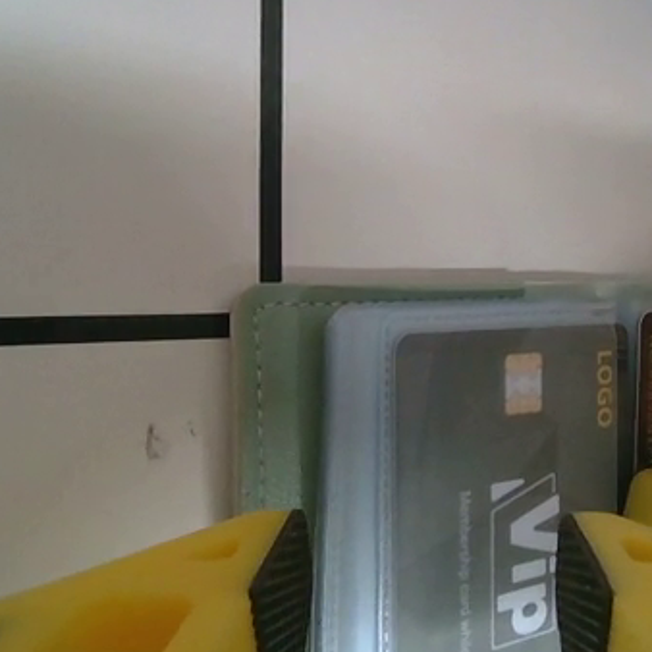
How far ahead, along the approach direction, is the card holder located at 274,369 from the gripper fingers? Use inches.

1.3 in

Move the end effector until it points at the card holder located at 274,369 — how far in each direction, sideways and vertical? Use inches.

1.0 in left, 0.2 in up

